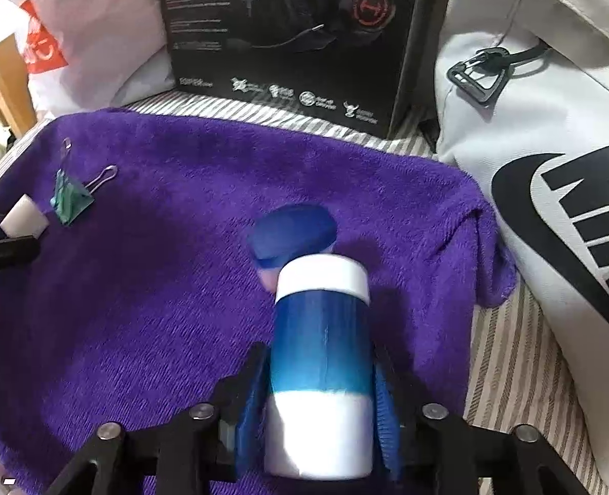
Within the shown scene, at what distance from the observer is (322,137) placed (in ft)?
0.510

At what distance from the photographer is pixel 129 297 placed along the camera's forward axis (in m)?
0.139

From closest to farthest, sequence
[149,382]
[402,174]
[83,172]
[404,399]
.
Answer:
[404,399], [149,382], [402,174], [83,172]

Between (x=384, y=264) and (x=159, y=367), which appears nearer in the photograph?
(x=159, y=367)

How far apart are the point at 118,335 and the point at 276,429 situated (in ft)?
0.306

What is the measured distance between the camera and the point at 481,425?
10.8 centimetres

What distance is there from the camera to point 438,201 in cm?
13.7

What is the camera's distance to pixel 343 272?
0.352 feet

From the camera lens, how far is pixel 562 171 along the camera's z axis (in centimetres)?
9.8

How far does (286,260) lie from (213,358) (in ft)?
0.172

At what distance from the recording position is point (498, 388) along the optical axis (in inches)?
4.58

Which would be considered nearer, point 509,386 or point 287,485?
point 287,485

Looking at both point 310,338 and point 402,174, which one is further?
point 402,174

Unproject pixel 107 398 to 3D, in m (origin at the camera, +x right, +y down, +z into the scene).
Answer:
(-0.090, 0.065, 0.110)

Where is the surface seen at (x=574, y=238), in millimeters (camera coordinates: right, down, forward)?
(111, -6, 95)

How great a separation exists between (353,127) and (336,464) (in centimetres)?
21.4

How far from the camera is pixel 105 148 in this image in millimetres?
195

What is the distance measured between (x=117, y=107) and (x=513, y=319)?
14.50 inches

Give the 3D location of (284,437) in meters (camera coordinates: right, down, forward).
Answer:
(-0.006, 0.054, 0.079)

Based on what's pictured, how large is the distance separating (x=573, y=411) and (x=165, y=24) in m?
0.397

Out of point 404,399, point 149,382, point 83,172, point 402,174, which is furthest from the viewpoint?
point 83,172

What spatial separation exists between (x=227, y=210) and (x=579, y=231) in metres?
0.172

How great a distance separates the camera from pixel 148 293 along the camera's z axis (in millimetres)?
140
